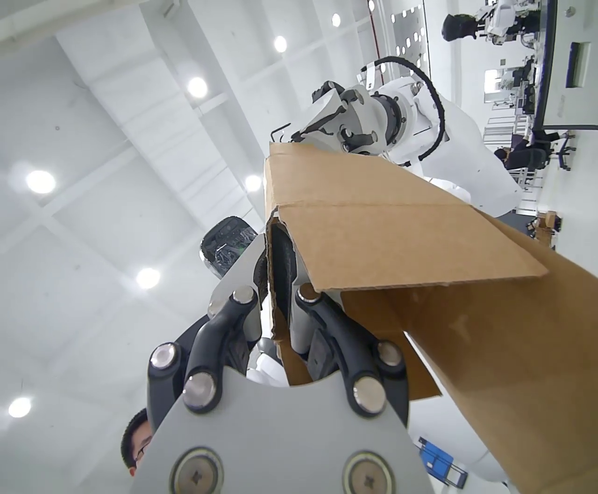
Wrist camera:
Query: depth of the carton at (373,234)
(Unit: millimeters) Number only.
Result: 102
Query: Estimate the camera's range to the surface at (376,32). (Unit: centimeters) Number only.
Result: 519
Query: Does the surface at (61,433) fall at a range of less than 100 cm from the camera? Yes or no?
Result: no
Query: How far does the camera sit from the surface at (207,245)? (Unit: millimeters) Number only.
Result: 545
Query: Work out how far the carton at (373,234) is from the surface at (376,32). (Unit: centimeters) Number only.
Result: 758
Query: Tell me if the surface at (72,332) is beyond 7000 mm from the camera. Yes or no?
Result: no
